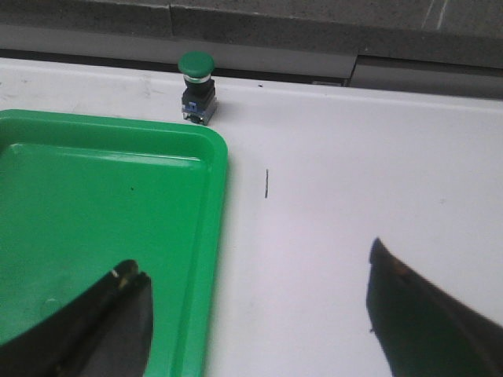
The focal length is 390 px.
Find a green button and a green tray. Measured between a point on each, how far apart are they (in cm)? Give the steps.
Green button: pixel (196, 64), depth ≈ 40.2 cm
Green tray: pixel (100, 192), depth ≈ 38.8 cm
Offset in the image plane ≈ 16.2 cm
Depth offset = 40.2 − 38.8 = 1.4 cm
Straight-line distance = √(offset in the image plane² + depth offset²) = √(16.2² + 1.4²) = 16.3 cm
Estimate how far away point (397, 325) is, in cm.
9.4
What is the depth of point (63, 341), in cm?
7.2
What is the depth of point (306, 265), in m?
0.357
